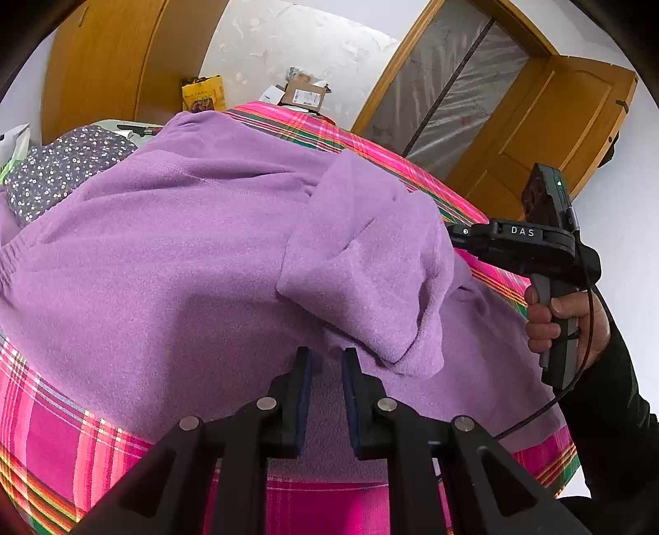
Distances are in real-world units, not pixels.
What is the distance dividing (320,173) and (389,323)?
0.179 metres

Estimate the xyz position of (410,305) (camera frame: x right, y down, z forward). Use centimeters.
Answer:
(4.9, 1.0, 14.3)

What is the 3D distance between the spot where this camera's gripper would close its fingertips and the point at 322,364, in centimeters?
0.7

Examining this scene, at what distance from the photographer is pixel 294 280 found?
0.461ft

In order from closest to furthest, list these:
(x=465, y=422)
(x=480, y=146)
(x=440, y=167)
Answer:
(x=465, y=422), (x=480, y=146), (x=440, y=167)

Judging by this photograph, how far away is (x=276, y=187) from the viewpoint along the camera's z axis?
0.682ft

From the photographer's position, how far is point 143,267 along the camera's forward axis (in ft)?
0.378

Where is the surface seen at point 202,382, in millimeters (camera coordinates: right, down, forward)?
(-57, 43, 101)

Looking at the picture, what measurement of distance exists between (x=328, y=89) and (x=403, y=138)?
68.3 centimetres

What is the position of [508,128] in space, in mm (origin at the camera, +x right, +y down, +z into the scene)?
(1115, -983, 1007)

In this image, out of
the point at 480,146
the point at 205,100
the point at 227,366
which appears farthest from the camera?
the point at 480,146

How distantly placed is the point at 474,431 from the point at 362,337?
80 millimetres

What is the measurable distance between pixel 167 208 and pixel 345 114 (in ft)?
4.412

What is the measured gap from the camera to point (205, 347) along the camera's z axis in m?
0.111

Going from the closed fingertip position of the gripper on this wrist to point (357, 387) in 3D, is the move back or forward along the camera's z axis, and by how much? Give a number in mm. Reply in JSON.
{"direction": "back", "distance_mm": 40}

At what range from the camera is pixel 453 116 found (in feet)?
4.177

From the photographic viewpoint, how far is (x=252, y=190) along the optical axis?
0.640 feet

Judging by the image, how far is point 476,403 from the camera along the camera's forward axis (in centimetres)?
15.7

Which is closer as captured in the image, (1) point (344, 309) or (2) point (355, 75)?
(1) point (344, 309)

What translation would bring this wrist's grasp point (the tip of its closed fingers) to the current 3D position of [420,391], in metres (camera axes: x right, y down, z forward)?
(0.061, 0.032, 0.017)

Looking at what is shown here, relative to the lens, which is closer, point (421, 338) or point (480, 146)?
point (421, 338)

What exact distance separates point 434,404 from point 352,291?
0.320ft

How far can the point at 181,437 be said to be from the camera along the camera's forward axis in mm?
58

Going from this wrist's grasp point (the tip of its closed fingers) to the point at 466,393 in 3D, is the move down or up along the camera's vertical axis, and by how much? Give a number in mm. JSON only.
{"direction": "down", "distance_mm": 45}

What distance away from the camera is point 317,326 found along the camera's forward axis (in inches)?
5.71

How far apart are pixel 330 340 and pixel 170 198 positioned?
0.149 meters

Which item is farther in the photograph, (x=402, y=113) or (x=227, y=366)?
(x=402, y=113)
